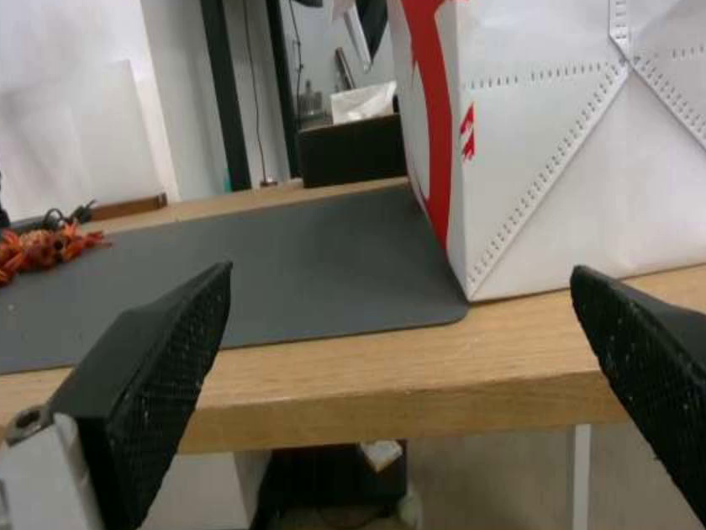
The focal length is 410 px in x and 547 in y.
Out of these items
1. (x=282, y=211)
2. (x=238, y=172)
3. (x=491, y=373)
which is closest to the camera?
(x=491, y=373)

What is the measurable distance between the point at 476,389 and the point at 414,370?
3.1 centimetres

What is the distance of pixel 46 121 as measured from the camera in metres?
0.910

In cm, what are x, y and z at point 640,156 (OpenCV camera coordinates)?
(16.3, -4.6, 22.3)

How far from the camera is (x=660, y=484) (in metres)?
1.068

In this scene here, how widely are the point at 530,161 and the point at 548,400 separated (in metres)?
0.100

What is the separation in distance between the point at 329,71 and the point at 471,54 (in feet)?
8.802

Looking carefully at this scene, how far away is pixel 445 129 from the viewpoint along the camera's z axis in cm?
24.7

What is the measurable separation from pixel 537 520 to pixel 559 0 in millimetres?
1105

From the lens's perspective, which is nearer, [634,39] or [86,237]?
[634,39]

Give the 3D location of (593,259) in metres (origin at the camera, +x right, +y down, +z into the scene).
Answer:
(0.141, -0.002, 0.234)

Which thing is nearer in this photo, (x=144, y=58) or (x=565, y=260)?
(x=565, y=260)

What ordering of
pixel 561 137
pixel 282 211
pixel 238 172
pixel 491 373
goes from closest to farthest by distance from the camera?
1. pixel 491 373
2. pixel 561 137
3. pixel 282 211
4. pixel 238 172

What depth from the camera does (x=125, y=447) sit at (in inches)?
2.83

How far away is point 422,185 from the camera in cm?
33.0

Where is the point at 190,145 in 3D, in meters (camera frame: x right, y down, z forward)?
(-0.384, -0.211, 0.976)

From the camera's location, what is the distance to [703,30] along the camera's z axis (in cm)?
20.8

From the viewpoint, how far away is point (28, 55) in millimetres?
879

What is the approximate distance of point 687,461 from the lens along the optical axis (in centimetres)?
7.8

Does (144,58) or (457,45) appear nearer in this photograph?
(457,45)

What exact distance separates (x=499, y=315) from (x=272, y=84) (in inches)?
52.34

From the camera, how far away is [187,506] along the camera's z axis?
1.163m

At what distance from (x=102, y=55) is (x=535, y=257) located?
94.7 cm
